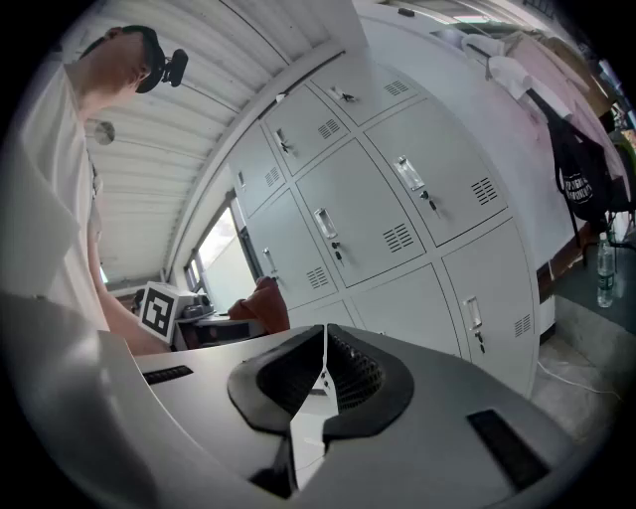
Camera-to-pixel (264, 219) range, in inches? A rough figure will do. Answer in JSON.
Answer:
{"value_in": 24}
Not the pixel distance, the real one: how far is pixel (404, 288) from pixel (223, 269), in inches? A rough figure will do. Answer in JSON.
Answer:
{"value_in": 102}
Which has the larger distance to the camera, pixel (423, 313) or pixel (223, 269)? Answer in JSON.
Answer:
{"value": "pixel (223, 269)"}
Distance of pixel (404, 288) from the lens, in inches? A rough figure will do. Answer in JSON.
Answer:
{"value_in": 15}
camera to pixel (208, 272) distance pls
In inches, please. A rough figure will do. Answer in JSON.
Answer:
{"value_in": 99}
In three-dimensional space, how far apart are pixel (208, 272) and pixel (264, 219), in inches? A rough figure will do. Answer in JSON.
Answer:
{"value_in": 110}
